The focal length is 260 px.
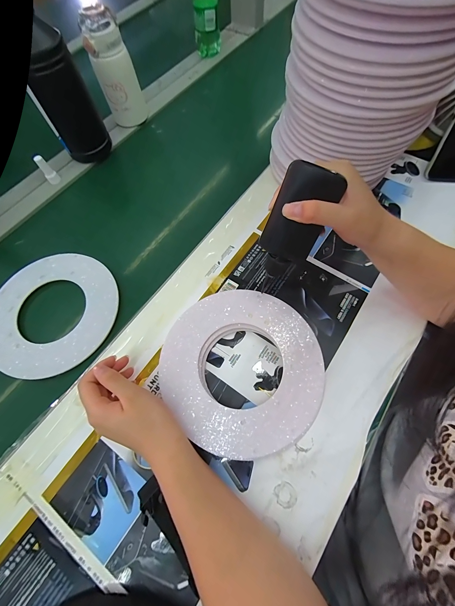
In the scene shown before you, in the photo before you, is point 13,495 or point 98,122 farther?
point 98,122

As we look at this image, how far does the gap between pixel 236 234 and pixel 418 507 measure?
380 mm

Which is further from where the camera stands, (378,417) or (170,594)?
(378,417)

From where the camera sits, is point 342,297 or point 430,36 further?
point 342,297

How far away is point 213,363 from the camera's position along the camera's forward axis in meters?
0.340

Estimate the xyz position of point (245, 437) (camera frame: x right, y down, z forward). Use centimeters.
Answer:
(2.0, 14.6, 27.7)

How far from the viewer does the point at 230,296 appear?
0.344 meters

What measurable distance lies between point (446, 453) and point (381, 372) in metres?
0.118

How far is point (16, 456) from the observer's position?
30.0 cm

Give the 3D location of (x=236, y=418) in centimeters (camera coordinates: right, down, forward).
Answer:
(1.0, 12.9, 28.6)

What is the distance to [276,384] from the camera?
1.072 feet

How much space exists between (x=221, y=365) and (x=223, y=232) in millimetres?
214

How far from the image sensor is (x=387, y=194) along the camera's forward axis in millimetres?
442

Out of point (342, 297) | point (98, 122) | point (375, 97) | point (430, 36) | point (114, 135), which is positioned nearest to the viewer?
point (430, 36)

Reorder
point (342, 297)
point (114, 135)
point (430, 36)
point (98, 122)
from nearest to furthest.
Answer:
1. point (430, 36)
2. point (342, 297)
3. point (98, 122)
4. point (114, 135)

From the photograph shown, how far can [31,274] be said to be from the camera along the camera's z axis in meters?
0.403

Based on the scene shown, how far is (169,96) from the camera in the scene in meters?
0.627

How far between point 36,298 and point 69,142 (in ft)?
1.010

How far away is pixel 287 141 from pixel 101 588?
0.583 meters

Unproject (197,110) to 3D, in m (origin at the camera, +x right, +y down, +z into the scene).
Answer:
(-0.068, -0.441, 0.586)

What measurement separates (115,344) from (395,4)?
0.450 m

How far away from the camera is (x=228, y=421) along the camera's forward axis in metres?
0.286

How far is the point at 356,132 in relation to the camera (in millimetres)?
320
